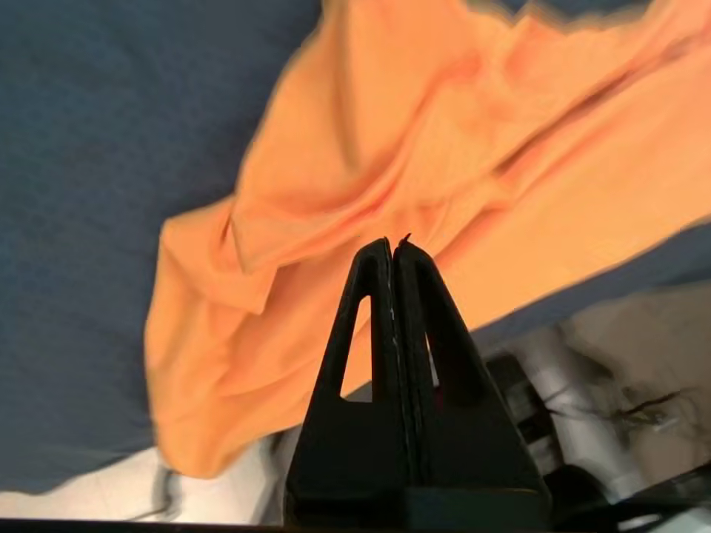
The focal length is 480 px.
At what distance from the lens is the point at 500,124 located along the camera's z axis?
0.724 feet

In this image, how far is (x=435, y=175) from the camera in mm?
210

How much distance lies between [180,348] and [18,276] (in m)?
0.075

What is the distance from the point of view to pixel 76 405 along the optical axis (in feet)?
0.707

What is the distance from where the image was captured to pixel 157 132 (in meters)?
0.216

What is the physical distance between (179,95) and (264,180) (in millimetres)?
67

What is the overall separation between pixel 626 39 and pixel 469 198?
11.0 centimetres

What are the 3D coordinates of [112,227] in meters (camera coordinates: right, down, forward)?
(-0.109, -0.017, 0.212)

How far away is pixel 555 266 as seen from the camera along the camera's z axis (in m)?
0.255

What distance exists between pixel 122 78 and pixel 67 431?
16.3 cm

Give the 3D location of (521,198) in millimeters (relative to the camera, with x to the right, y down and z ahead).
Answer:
(80, -33, 234)

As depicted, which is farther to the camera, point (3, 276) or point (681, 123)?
point (681, 123)

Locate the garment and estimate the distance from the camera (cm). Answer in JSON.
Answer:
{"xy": [466, 148], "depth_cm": 21.3}

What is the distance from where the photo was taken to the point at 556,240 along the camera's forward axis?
24.9 cm

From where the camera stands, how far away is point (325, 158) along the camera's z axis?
0.198 meters

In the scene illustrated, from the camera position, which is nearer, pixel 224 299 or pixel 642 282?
pixel 224 299

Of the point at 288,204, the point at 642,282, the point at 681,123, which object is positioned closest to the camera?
the point at 288,204

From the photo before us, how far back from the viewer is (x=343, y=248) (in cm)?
21.1
